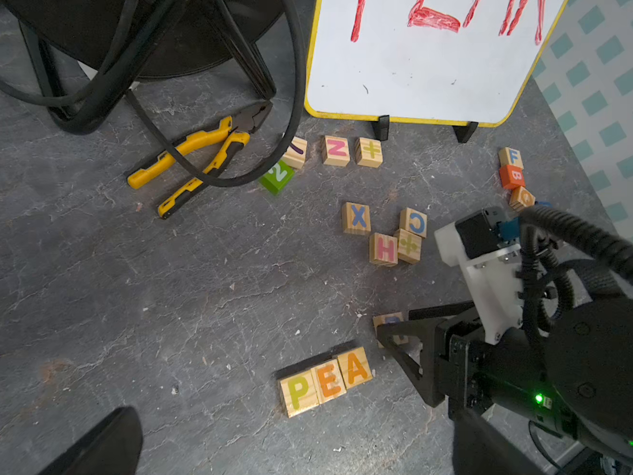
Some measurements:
point [73, 298] camera distance: 24.6 cm
nearest to cam (point [292, 309]|point [195, 444]): point [195, 444]
camera-to-point [209, 16] distance: 24.0 cm
estimated 3D distance, point [73, 298] to point [209, 16]: 23.3 cm
range to point [179, 229]: 29.7 cm
